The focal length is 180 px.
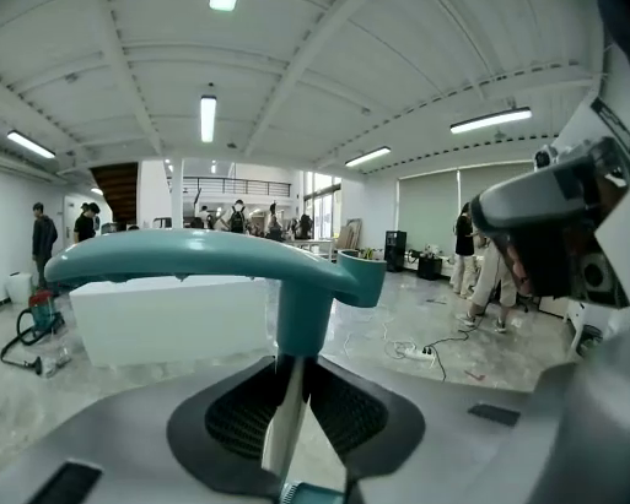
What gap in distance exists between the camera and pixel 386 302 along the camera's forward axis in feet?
8.48

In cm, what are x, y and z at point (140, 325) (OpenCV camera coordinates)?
(-118.9, 49.4, 89.3)

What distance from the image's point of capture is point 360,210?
6139mm

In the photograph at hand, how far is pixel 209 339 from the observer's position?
116.1cm

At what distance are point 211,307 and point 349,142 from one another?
13.604ft

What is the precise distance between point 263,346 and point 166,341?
766 mm

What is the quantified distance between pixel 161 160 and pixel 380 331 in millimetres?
5115

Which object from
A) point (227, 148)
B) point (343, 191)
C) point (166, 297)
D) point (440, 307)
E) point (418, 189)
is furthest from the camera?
point (343, 191)

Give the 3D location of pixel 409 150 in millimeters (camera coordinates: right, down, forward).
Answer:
(2260, -2418, 3974)

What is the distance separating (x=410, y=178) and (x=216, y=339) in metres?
5.67

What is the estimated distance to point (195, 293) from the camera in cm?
108.7

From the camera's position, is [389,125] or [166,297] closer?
[166,297]

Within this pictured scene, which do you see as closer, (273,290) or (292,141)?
(273,290)

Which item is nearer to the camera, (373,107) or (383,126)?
(373,107)

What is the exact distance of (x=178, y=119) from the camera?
2320mm

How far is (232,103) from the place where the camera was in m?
2.28

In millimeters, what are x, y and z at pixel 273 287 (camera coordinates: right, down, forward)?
(-736, 631, 3181)

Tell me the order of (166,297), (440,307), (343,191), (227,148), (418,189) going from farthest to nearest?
(343,191), (418,189), (227,148), (440,307), (166,297)

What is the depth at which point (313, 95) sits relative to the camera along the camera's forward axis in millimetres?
2295

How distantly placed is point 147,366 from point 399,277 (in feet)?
15.14

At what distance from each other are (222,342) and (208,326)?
0.604 ft

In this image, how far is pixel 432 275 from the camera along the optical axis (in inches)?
157.08

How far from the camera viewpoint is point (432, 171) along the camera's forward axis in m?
4.21
